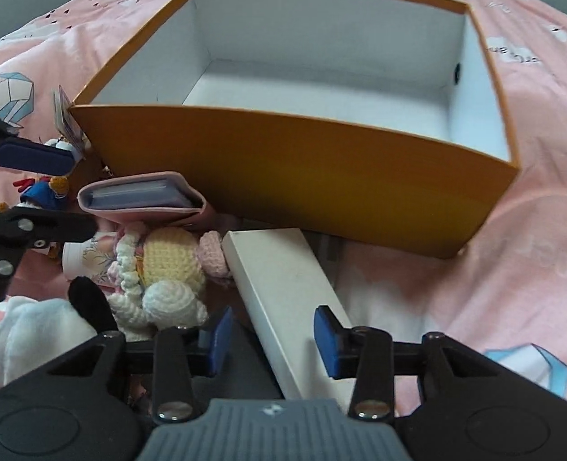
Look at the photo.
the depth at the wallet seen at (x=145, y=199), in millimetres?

189 mm

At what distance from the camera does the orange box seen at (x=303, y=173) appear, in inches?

7.9 in

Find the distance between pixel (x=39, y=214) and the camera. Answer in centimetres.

12.8 cm

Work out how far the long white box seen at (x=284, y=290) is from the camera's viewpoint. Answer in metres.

0.198 m

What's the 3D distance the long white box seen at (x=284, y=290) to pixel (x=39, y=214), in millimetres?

141 mm

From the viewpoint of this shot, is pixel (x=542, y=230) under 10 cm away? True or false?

False

